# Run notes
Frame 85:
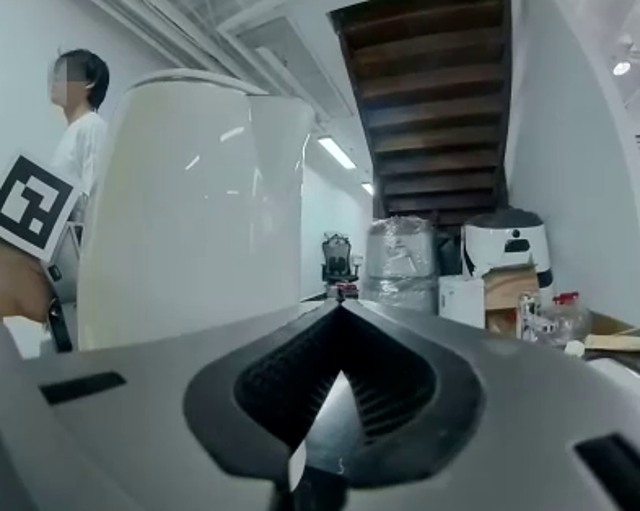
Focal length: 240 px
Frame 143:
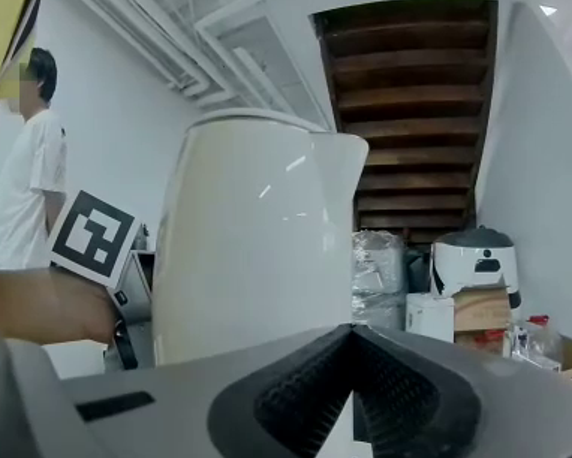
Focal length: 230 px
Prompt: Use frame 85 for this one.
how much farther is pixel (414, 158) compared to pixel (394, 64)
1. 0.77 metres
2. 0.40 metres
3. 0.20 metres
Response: 1.

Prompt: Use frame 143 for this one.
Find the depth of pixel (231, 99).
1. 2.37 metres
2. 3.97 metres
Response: 1.

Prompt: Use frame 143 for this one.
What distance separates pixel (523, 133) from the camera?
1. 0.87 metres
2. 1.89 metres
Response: 1.

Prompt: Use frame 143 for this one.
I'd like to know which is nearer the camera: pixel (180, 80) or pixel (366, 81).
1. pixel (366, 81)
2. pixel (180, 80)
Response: 1.

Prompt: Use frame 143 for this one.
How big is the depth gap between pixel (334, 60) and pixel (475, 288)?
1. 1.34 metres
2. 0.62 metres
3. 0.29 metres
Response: 2.

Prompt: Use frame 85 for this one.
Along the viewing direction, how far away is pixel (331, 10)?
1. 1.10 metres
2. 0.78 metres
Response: 1.

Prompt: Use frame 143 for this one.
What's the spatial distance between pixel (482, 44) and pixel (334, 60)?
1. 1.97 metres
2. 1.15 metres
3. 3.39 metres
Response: 2.

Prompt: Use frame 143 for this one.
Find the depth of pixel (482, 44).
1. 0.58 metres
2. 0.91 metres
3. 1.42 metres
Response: 2.

